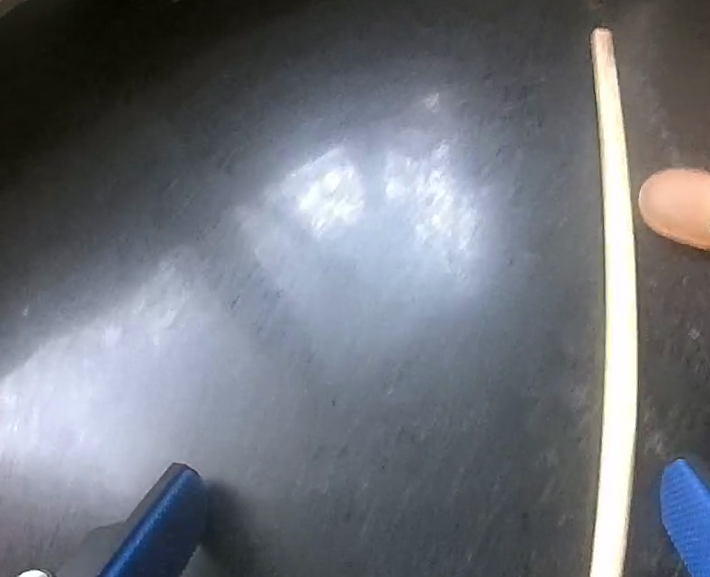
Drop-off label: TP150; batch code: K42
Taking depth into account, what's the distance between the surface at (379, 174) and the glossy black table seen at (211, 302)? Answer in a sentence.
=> My estimate is 5.6 centimetres.
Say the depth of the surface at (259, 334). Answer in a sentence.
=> The surface at (259, 334) sits about 13.0 centimetres away.
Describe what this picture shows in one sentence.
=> Two blue gripper fingers reach over a dark, shiny surface with a long, thin, pale yellow strip on the right and a rounded, pinkish-tan object at the right edge.
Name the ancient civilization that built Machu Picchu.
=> The Inca civilization built Machu Picchu.
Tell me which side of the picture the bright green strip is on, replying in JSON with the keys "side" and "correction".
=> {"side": "right", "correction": "The strip is pale yellow, not bright green."}
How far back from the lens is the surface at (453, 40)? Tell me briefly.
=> Depth: 17.1 centimetres.
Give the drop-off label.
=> TP150
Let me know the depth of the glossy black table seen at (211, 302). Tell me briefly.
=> Looks like 13.6 centimetres.
